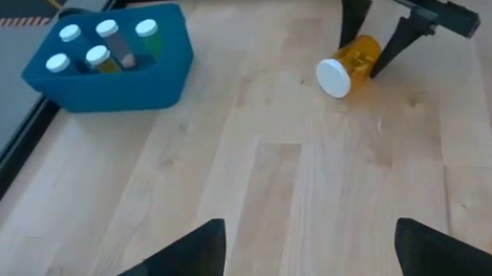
1. If the camera image is displayed rotated a half-turn, which side, right or left, would the round white cap seen at x=334, y=79 be on relative to the matt white cap seen at x=59, y=62?
Left
2. Leave the leftmost of the two items and take the other. Which one gets taken, the matt white cap seen at x=59, y=62 or the round white cap seen at x=334, y=79?
The round white cap
